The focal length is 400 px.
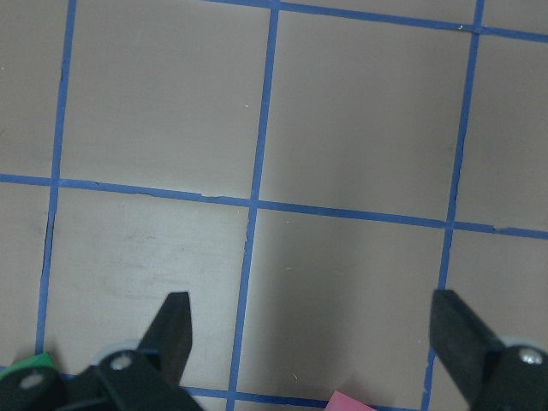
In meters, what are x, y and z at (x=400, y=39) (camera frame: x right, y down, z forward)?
(0.142, -0.195, 0.474)

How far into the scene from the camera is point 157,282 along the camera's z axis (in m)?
0.482

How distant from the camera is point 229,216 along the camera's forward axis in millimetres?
480

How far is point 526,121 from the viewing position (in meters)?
0.480

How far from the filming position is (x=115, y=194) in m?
0.477

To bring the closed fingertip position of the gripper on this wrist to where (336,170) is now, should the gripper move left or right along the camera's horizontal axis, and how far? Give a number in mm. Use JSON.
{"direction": "right", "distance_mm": 56}

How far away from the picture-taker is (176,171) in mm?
477

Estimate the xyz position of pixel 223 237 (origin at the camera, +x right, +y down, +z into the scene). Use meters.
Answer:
(-0.069, 0.040, 0.481)

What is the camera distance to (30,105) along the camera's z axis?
1.546ft

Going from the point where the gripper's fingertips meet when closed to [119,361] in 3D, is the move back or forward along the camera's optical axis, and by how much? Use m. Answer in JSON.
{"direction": "back", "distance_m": 0.061}

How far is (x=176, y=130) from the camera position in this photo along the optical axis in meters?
0.475

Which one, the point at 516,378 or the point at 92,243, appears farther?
the point at 92,243

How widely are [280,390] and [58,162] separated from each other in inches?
15.07

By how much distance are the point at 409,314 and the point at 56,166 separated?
0.460m

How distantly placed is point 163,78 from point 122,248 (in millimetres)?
209

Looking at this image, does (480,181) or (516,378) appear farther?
(480,181)

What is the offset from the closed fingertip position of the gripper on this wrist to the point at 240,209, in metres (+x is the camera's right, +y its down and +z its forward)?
(-0.060, -0.032, 0.321)

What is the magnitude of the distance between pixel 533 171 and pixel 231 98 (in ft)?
1.229

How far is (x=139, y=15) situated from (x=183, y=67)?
0.079 meters

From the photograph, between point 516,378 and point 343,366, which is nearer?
point 516,378

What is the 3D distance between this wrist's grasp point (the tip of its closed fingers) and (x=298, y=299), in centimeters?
33.5

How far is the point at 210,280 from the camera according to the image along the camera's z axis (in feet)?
1.585

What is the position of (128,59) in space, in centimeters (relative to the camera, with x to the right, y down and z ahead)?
(-18.0, -17.0, 47.1)

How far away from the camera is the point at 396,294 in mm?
486

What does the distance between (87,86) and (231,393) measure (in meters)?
0.407
